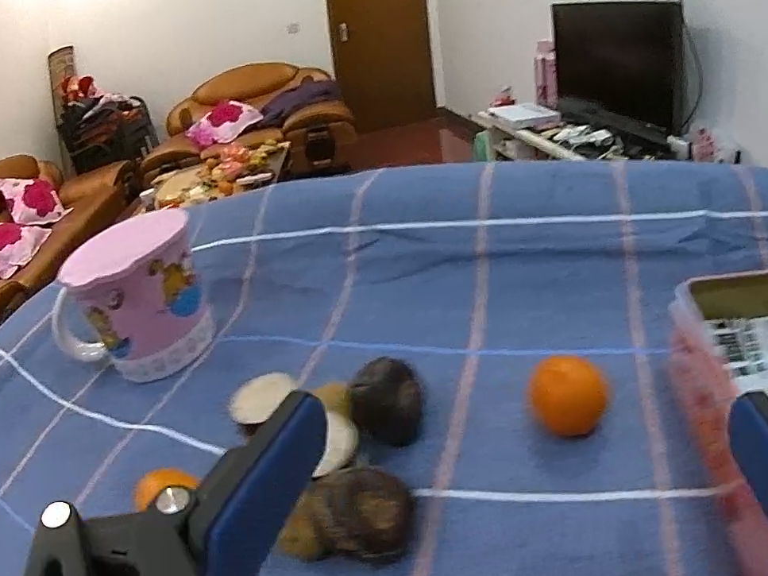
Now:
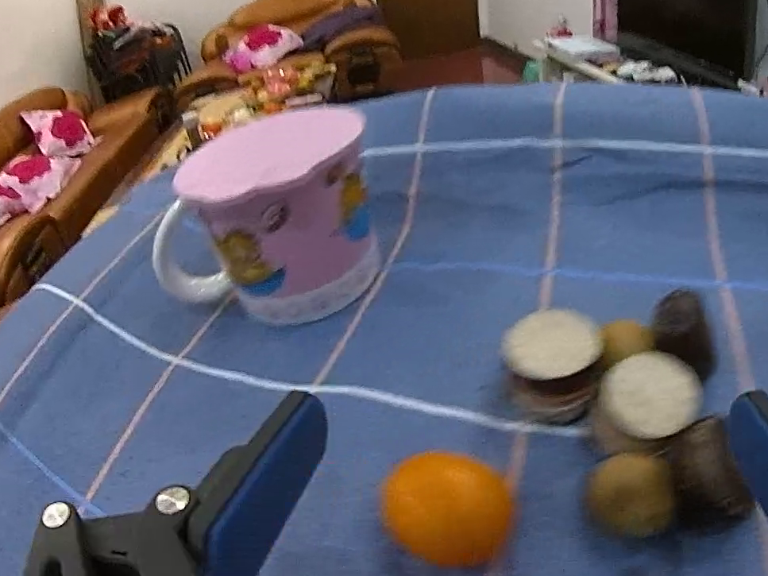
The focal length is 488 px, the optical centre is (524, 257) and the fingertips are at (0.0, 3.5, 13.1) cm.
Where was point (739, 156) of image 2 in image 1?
[516, 226]
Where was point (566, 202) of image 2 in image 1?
[357, 281]
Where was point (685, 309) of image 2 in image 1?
[376, 372]
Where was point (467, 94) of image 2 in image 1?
[292, 189]
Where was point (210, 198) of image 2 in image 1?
[73, 284]
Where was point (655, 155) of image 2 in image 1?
[435, 232]
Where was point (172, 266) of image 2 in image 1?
[67, 333]
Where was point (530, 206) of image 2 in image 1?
[326, 286]
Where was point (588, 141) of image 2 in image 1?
[379, 225]
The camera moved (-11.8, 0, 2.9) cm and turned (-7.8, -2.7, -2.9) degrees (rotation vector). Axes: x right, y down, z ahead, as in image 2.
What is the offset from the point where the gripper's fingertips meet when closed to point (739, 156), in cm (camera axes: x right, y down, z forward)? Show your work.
In image 1: (516, 226)
Lens distortion: too large to triangulate
Depth ≈ 27.0 cm
Right of the camera ≈ 13.0 cm
Down from the camera ≈ -6.1 cm
Offset = (right, down, depth) − fingertips = (13.0, -6.1, 27.0) − (0.0, 3.5, 13.1) = (13.0, -9.6, 13.9) cm
Between the fingers? no
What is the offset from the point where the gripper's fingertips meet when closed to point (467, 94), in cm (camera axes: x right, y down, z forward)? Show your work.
In image 1: (292, 189)
Lens distortion: too large to triangulate
Depth ≈ 31.3 cm
Right of the camera ≈ -3.8 cm
Down from the camera ≈ -11.0 cm
Offset = (right, down, depth) − fingertips = (-3.8, -11.0, 31.3) − (0.0, 3.5, 13.1) = (-3.8, -14.5, 18.2) cm
Between the fingers? no
